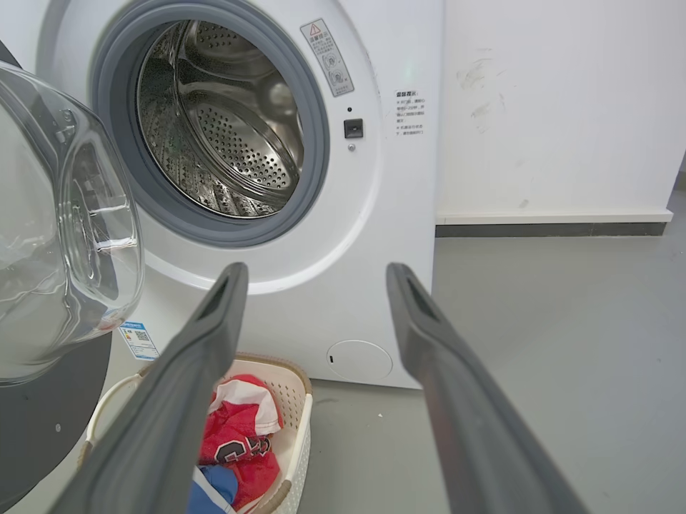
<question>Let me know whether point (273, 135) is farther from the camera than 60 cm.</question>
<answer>Yep</answer>
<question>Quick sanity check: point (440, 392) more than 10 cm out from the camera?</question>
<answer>Nope</answer>
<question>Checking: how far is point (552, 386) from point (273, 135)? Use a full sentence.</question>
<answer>Measured in 3D, the distance from point (552, 386) to point (273, 135) is 76.7 cm.</answer>
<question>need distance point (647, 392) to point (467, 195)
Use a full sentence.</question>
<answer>Between point (647, 392) and point (467, 195), the distance is 60.6 cm.</answer>
